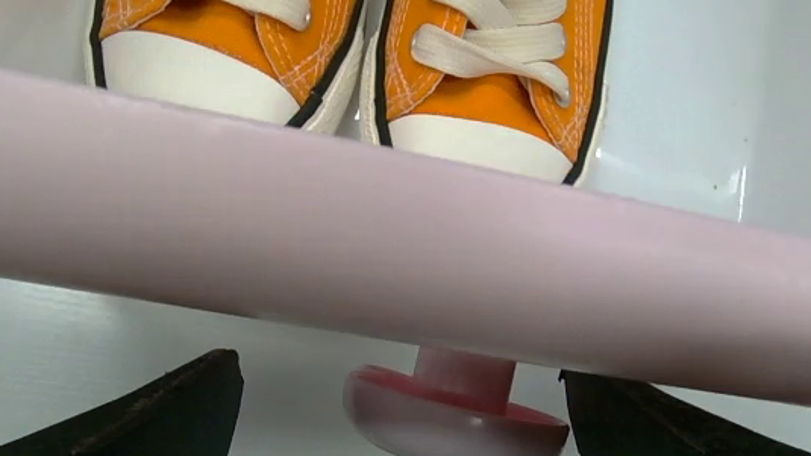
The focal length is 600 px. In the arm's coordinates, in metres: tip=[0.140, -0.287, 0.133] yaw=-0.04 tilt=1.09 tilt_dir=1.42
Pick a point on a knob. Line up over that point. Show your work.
Knob: at (458, 423)
Where the gripper would land: (402, 363)
Error right in the image ≈ 0.008 m
Error up in the image ≈ -0.014 m
Image right, in the arm's axes = (cos(yaw), sin(yaw)) = (cos(-0.04), sin(-0.04)) = (0.999, -0.040)
Image up, in the arm's axes = (-sin(yaw), cos(yaw)) = (0.040, 0.999)
Move = error right · image right + error up · image up = 0.008 · (0.999, -0.040) + (-0.014) · (0.040, 0.999) = (0.007, -0.014) m
Target = tip + move = (0.140, -0.287) + (0.007, -0.014) = (0.147, -0.301) m
Length of the move = √(0.007² + (-0.014)²) = 0.016 m
Already lined up (within 0.02 m)? 0.016 < 0.02, so yes
